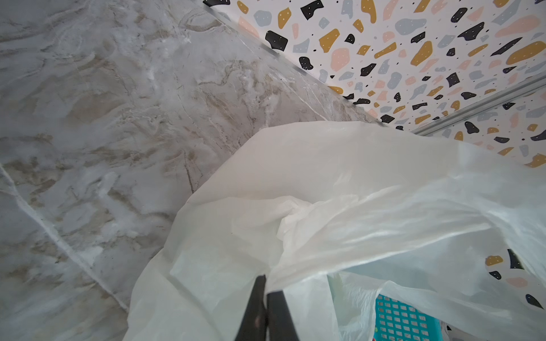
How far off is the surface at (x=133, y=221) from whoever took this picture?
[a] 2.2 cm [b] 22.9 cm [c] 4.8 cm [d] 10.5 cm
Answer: [b]
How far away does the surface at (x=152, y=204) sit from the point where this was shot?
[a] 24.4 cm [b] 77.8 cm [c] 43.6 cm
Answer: [a]
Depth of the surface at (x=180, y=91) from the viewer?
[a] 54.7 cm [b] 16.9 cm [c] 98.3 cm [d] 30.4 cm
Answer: [d]
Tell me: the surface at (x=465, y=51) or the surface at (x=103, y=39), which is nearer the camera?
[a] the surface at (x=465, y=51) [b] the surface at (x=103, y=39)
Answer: [b]
